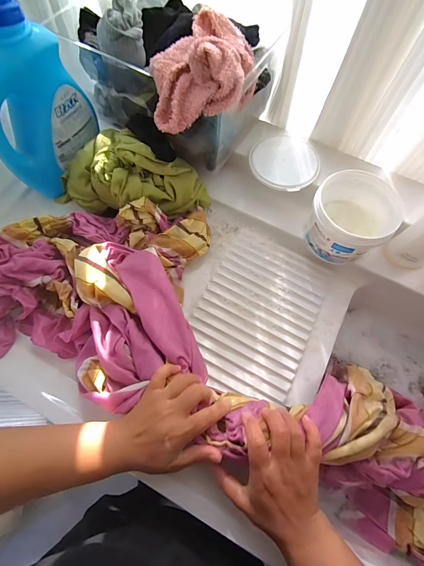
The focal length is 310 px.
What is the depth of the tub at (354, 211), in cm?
52.7
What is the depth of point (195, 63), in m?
0.388
